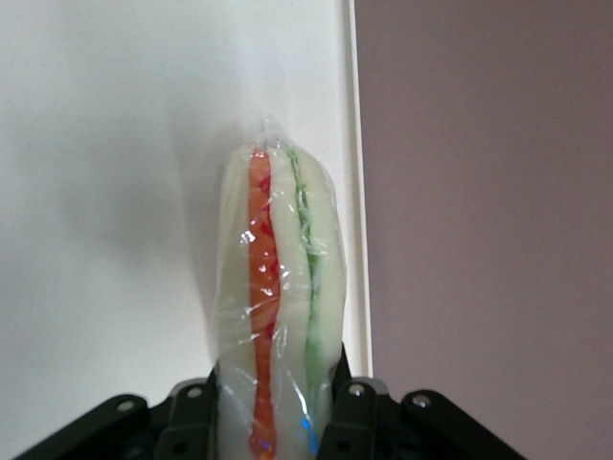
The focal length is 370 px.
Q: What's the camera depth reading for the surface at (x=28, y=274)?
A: 21.6 cm
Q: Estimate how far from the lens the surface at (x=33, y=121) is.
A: 21.0 cm
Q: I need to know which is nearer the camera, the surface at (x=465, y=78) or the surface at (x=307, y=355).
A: the surface at (x=307, y=355)
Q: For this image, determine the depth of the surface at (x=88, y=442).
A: 8.9 cm
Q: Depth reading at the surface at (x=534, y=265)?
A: 27.4 cm
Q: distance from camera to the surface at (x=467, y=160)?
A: 25.8 cm
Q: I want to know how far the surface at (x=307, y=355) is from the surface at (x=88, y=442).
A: 7.2 cm
